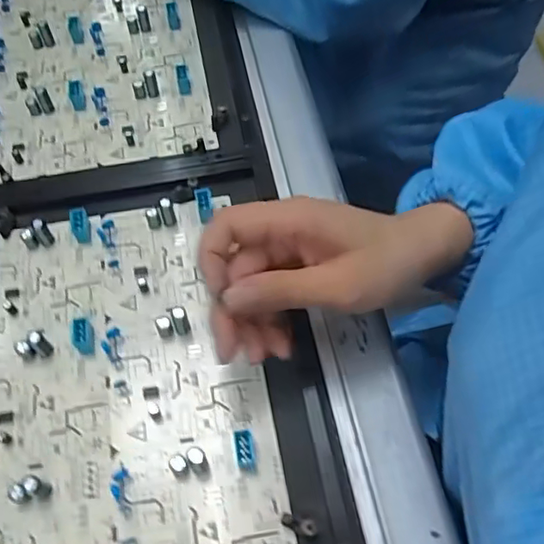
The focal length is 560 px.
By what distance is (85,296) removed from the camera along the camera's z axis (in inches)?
14.73

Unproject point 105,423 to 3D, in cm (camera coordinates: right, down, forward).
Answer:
(-10.1, 9.1, 32.7)

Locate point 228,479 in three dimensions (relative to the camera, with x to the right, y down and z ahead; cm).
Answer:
(-2.5, 11.8, 31.1)

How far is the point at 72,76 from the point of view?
19.15 inches

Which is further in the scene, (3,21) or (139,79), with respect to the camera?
(3,21)

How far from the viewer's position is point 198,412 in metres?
0.332

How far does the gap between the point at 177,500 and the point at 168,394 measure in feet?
0.207

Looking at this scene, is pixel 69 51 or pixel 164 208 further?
pixel 69 51

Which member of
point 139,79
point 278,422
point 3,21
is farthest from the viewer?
point 3,21

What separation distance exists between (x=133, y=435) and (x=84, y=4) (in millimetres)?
423

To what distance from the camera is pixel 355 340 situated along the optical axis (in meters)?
0.346

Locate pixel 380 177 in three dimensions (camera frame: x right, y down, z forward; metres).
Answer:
(0.131, -0.113, 0.697)

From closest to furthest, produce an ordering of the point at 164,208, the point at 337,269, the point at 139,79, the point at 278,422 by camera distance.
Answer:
the point at 337,269, the point at 278,422, the point at 164,208, the point at 139,79

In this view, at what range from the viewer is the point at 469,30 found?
2.183 feet

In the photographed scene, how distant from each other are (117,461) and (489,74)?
0.646 metres

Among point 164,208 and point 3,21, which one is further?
point 3,21

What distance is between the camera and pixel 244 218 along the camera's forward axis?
288 millimetres

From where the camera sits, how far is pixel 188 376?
34.4 centimetres

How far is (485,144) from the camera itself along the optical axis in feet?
1.078

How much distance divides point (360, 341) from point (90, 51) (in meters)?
0.356

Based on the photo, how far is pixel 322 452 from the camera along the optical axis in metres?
0.324

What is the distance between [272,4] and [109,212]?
223 mm

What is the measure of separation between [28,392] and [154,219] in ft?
0.475
